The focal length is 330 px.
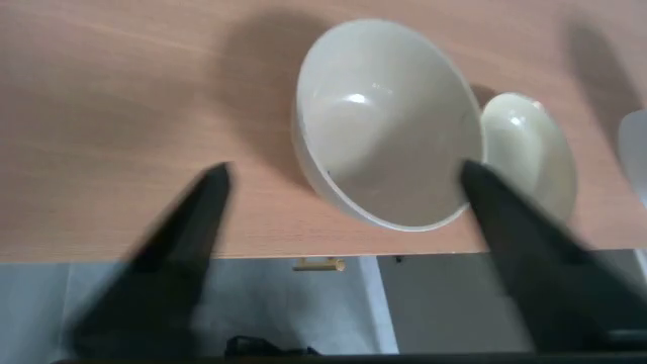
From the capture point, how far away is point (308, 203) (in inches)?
9.02

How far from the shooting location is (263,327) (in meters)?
0.94

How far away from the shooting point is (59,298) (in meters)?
0.73

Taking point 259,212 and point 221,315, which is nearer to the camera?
point 259,212

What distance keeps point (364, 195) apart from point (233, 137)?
105 mm

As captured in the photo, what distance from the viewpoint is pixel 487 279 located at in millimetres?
656

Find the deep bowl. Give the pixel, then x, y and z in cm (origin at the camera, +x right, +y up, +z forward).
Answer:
(389, 121), at (5.5, 5.3, 27.0)

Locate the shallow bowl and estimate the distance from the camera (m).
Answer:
(532, 152), 0.367 m

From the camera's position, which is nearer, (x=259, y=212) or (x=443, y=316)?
(x=259, y=212)

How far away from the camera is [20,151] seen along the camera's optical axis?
0.17 metres

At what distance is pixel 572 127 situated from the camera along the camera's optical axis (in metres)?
0.43

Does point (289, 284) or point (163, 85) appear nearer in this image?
point (163, 85)

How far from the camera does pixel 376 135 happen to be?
0.27m

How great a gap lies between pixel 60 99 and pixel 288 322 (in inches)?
35.89

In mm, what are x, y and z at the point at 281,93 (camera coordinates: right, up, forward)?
(-31, 70, 246)

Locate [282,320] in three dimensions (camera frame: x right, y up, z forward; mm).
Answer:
(-119, -397, 965)

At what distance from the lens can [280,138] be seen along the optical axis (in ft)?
0.77

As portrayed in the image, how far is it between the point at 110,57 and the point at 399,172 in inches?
8.39

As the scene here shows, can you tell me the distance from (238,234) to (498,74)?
35.8 cm
